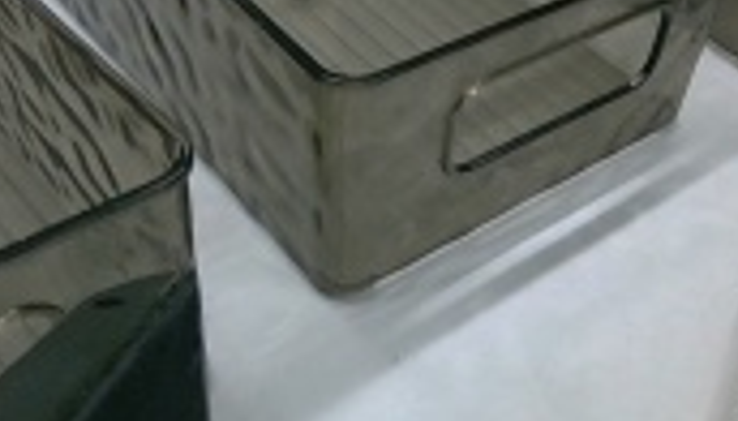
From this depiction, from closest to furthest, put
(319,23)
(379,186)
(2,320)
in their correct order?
(2,320) < (379,186) < (319,23)

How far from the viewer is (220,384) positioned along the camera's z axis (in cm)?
23.9

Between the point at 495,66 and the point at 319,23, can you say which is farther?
the point at 319,23

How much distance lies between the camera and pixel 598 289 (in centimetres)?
26.6

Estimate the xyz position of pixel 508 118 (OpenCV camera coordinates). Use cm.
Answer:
(4.8, -3.1, 31.4)

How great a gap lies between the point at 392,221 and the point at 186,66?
0.08m

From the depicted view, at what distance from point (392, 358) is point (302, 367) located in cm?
2.4

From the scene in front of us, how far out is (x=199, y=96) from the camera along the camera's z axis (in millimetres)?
275

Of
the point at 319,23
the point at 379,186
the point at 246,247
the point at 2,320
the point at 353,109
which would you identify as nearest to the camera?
the point at 2,320

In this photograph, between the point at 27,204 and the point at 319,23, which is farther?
the point at 319,23

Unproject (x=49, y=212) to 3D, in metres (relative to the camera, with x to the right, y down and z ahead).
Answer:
(-0.089, 0.001, 0.274)

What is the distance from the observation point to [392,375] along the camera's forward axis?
9.57 inches

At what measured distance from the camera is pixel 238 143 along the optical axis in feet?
0.87

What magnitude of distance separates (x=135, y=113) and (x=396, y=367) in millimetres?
94

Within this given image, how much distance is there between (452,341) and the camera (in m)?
0.25

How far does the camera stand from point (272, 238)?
27.5 centimetres

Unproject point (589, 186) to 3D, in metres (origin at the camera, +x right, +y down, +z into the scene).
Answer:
(0.072, -0.007, 0.296)

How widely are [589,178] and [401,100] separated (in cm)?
10.6

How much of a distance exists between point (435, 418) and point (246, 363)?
0.167 feet

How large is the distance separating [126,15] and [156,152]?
115mm

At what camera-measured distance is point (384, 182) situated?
0.23 metres

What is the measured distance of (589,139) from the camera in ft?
0.94

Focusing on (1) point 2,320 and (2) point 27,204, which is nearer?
(1) point 2,320
